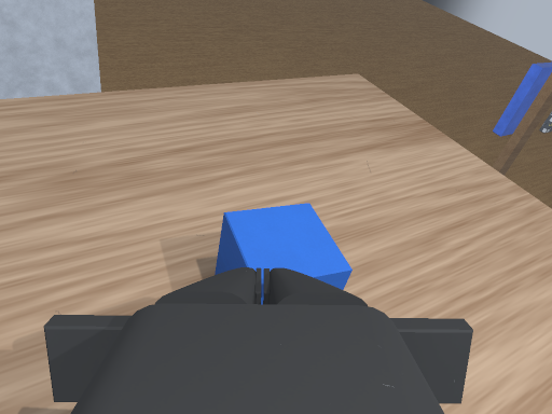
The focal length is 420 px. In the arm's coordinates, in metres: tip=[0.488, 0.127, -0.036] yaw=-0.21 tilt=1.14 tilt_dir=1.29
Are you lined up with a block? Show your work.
Block: pixel (281, 244)
Where the gripper would land if it went straight down: (243, 351)
Gap right in the image ≈ 0.008 m
Gap up in the image ≈ 0.024 m
Image right, in the arm's axes = (cos(yaw), sin(yaw)) = (cos(-0.21), sin(-0.21)) = (0.978, -0.208)
Image up, in the arm's axes = (-sin(yaw), cos(yaw)) = (0.208, 0.978)
Move = gap right × image right + gap up × image up = 0.008 × (0.978, -0.208) + 0.024 × (0.208, 0.978) = (0.013, 0.022) m
New position = tip + move = (0.488, 0.127) + (0.013, 0.022) = (0.501, 0.149) m
Distance to move = √(0.013² + 0.022²) = 0.026 m
Lined up (within 0.02 m)? 0.026 ≥ 0.02, so no
